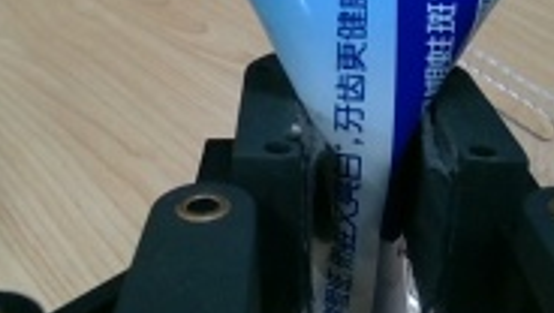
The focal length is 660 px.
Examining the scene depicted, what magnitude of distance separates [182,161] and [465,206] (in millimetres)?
307

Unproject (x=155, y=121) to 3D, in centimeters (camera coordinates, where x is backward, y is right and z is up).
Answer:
(-39.2, -7.2, 2.1)

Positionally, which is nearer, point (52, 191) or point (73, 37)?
point (52, 191)

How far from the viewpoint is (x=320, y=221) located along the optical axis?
0.298ft

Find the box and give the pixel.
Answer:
(546,136)

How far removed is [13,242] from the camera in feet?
1.18

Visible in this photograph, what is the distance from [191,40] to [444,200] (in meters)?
0.37

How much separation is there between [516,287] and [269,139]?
33mm

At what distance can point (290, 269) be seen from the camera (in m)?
0.08

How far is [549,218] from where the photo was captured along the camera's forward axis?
0.233 ft

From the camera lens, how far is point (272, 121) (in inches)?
3.29

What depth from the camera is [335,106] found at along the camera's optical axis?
0.278 feet

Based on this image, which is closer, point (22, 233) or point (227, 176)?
point (227, 176)

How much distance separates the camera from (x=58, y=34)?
44.8 cm

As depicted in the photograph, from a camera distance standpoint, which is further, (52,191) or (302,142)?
(52,191)

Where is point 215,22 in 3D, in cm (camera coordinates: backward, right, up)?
(-43.6, -4.1, 9.1)

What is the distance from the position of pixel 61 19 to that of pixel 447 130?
0.42 metres

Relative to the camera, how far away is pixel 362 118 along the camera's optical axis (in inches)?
3.34
